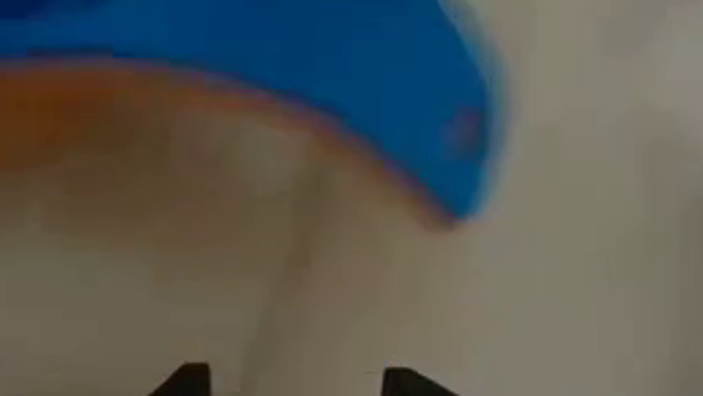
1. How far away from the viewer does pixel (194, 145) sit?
around 14.8 centimeters
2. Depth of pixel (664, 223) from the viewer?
around 23.0 centimeters
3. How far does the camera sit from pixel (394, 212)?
around 17.3 centimeters
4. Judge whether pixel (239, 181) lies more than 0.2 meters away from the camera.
no
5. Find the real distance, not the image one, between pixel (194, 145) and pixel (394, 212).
around 5.1 centimeters
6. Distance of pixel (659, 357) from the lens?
around 21.6 centimeters
